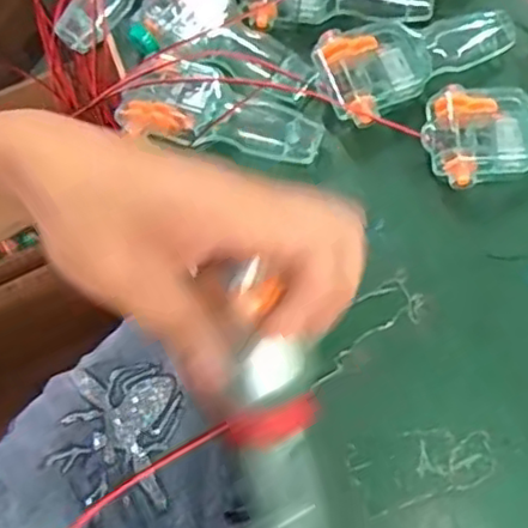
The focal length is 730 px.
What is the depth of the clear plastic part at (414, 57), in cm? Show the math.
Opposite edges: (332, 104), (504, 11)
Actual span ≈ 12.3 cm
Span in pixels = sqrt((504 - 332)^2 + (104 - 11)^2) = 196 px
Depth = focal length * actual span / span in pixels = 730 * 12.3 / 196 = 45.8 cm
